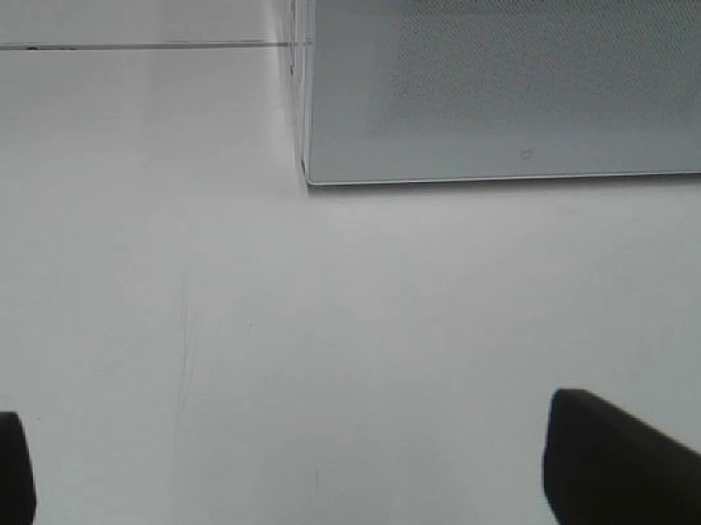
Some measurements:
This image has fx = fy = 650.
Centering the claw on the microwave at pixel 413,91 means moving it 0.091 m to the right and 0.038 m up.
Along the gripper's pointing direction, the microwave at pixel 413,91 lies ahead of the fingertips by 0.376 m.
